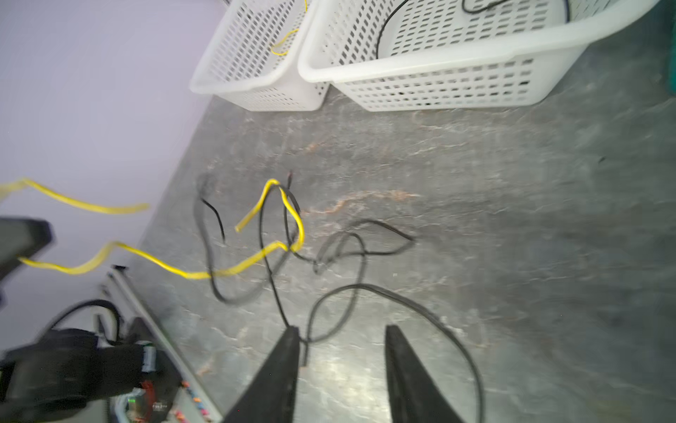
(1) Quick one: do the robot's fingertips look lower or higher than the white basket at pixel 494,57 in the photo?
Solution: lower
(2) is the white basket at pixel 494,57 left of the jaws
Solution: no
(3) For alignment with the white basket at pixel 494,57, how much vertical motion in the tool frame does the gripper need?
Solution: 3.8 inches up
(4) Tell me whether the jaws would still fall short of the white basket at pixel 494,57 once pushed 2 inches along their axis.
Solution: yes
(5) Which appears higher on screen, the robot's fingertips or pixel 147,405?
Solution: the robot's fingertips
